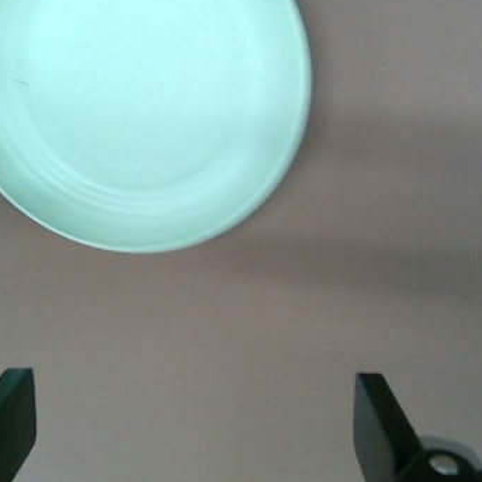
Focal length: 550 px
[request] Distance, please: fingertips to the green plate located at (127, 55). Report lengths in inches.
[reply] The gap is 9.7 in.
